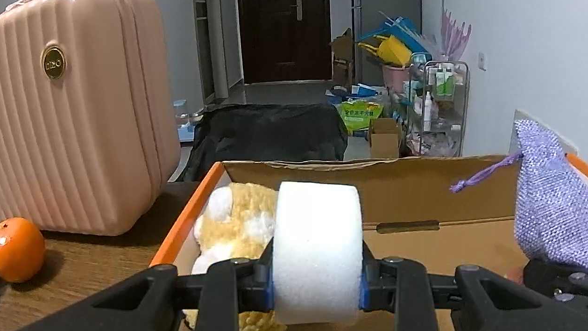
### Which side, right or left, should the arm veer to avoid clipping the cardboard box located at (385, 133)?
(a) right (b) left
b

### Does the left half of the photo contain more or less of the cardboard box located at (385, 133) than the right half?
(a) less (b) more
a

